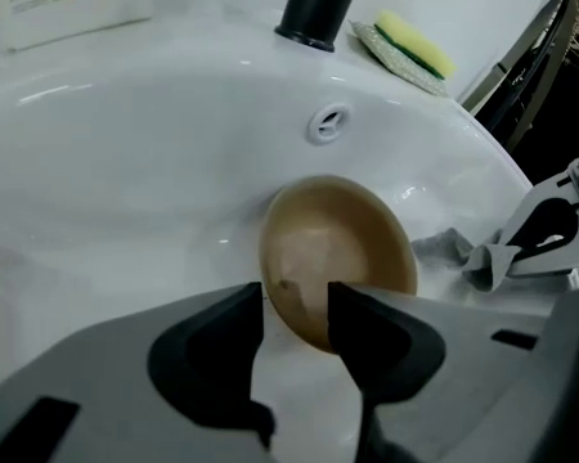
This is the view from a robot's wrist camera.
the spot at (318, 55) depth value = 85mm.
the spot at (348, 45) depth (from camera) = 120mm.
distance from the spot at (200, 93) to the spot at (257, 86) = 25mm.
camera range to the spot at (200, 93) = 61mm.
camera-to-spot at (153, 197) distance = 90mm.
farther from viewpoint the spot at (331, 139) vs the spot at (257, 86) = The spot at (331, 139).
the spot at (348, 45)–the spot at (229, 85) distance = 143mm.
